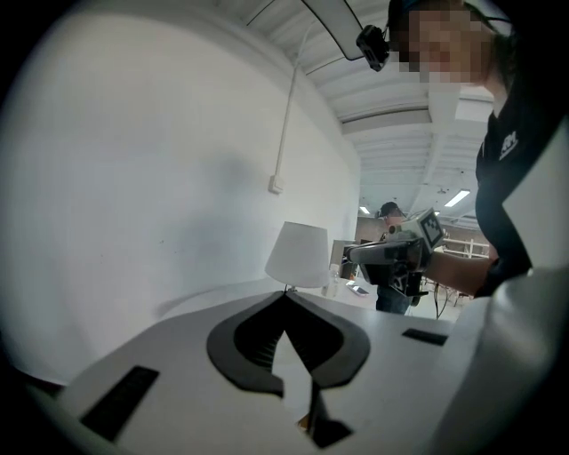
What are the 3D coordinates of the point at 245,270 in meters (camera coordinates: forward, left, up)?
(0.717, 0.213, -0.245)

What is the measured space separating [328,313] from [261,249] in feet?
2.41

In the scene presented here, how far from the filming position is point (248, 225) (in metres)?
0.70

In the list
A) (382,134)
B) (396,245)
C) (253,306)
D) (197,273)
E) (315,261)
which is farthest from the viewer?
(382,134)

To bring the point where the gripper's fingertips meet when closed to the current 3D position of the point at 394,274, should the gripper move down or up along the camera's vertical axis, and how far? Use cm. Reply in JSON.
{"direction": "down", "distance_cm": 2.9}

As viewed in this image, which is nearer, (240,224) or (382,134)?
(240,224)

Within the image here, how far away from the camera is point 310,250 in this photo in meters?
0.37

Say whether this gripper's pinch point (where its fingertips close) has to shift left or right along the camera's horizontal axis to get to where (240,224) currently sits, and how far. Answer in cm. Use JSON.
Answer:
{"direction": "left", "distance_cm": 22.9}

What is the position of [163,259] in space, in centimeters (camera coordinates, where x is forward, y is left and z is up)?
(41.4, 47.3, -13.0)

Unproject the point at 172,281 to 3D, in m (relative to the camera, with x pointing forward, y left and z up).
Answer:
(0.437, 0.461, -0.225)

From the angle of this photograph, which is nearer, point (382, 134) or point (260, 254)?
point (260, 254)

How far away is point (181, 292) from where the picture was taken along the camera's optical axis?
465 millimetres

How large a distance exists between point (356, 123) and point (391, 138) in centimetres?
58.7

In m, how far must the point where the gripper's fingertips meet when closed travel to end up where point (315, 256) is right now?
0.27

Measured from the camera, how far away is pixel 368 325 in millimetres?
51

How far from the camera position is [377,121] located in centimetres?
124.6

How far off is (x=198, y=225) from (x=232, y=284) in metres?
0.36

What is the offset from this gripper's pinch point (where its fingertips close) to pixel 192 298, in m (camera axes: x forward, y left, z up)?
(0.359, 0.398, -0.252)

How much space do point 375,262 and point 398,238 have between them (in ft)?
0.27

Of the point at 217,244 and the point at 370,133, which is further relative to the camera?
the point at 370,133

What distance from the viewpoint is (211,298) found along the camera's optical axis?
0.51m

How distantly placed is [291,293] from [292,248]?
273 mm

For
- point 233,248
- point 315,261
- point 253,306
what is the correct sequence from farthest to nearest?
point 233,248 > point 315,261 > point 253,306

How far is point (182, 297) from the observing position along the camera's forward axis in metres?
0.47

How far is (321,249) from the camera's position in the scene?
377 mm

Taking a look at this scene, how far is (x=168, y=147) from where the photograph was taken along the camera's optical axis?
377 mm

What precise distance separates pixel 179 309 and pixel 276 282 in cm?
55.4
